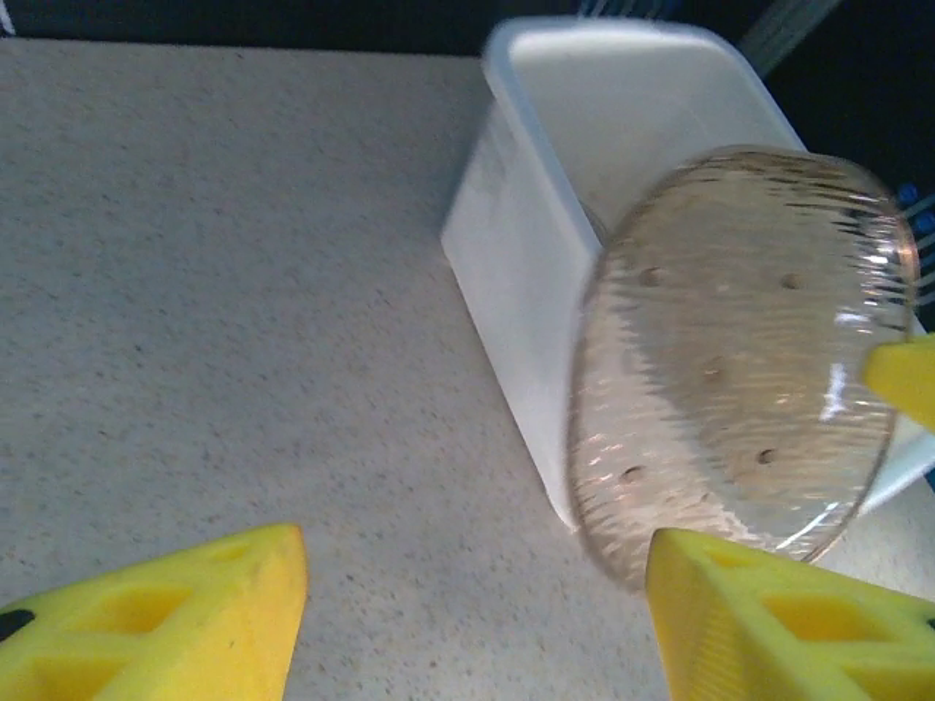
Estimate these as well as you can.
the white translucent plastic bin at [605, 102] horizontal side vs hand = right
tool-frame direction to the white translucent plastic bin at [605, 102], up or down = up
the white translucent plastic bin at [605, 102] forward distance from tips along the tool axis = 0.403 metres
